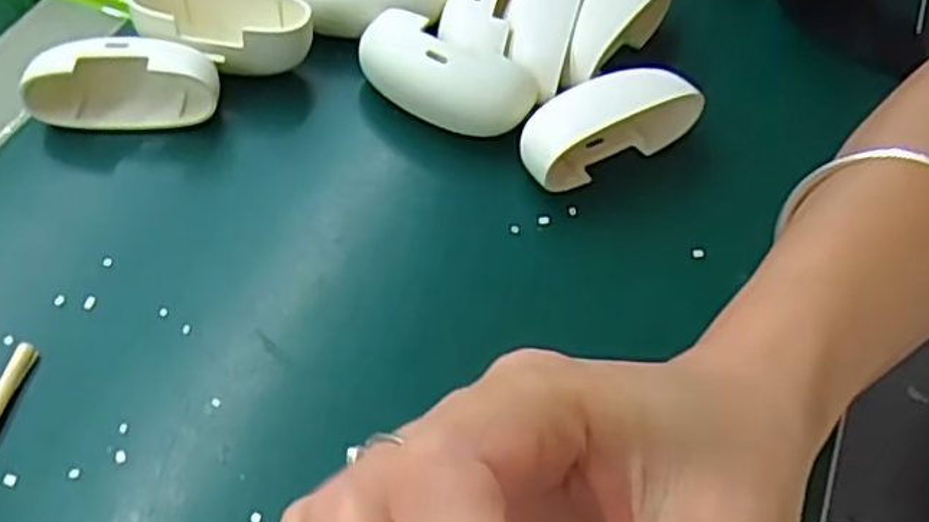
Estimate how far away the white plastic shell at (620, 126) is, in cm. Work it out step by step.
Edge pixels: (522, 164), (695, 86)
Actual size ≈ 6.9 cm
Size in the image = √((695 − 522)² + (164 − 86)²) = 190 px
Focal length ≈ 820 px
Distance from the camera = focal length × actual size / size in the image = 820 × 6.9 / 190 = 29.8 cm
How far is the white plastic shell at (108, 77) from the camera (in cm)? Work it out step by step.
Edge pixels: (19, 85), (220, 85)
Actual size ≈ 7.4 cm
Size in the image = 220 − 19 = 201 px
Distance from the camera = focal length × actual size / size in the image = 820 × 7.4 / 201 = 30.2 cm
